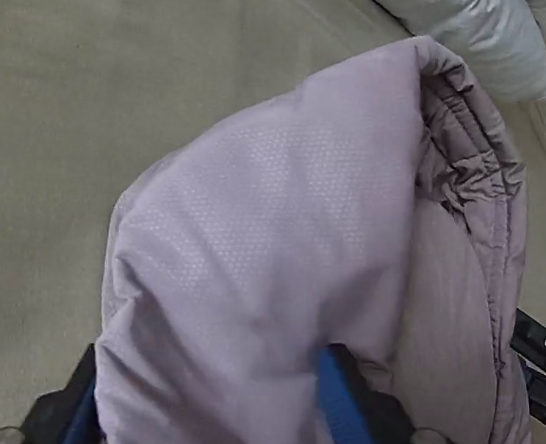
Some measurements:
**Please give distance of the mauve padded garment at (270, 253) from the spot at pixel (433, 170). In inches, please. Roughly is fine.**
roughly 4 in

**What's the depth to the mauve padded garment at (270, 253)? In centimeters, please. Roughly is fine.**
Estimated at 10 cm.

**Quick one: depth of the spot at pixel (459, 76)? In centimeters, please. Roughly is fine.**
15 cm.

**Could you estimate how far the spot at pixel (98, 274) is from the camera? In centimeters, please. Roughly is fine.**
It's about 14 cm away.

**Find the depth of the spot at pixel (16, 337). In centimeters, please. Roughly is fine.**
11 cm.

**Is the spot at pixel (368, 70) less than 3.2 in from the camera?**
No.

